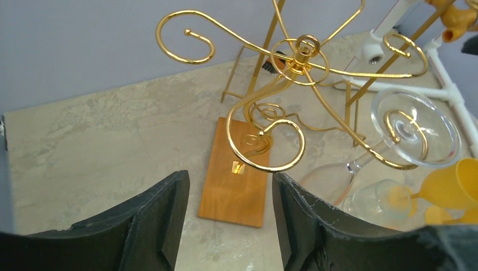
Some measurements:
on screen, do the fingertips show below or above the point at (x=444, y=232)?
Above.

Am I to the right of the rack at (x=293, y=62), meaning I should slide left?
No.

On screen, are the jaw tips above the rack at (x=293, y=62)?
No.

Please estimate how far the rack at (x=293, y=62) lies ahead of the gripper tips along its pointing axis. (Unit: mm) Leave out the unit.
119

